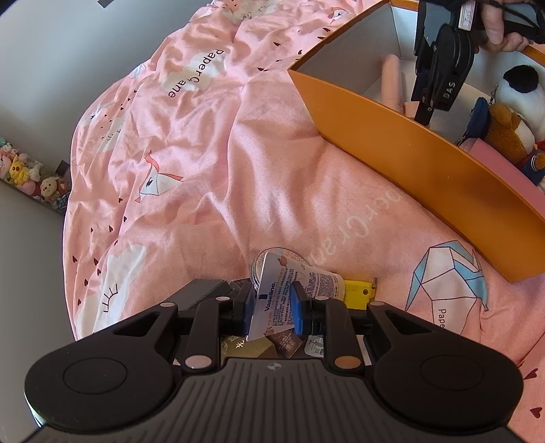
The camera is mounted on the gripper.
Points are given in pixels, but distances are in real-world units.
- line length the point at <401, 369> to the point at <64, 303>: 1738 millimeters
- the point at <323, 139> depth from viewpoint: 305 millimeters
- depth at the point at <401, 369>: 53 millimeters
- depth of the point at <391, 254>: 217 millimeters
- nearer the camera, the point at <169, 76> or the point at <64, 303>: the point at <169, 76>
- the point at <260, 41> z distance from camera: 438 millimeters
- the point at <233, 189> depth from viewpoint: 286 millimeters
